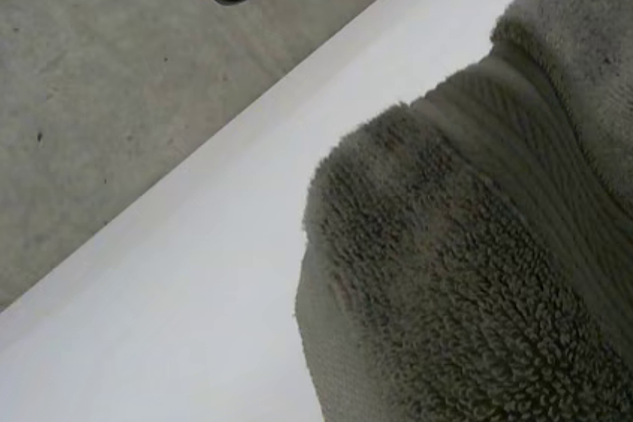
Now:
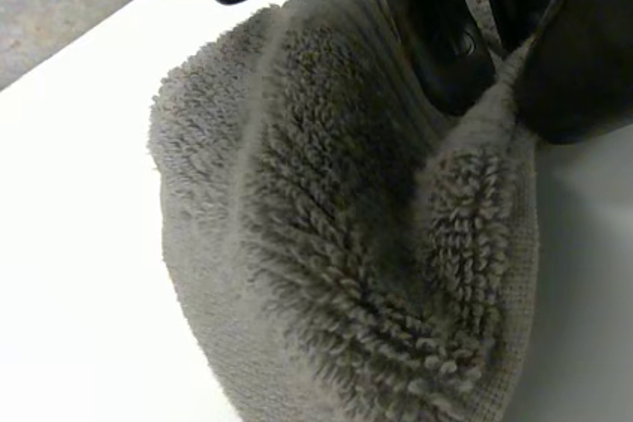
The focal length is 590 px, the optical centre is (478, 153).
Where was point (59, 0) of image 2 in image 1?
[202, 101]
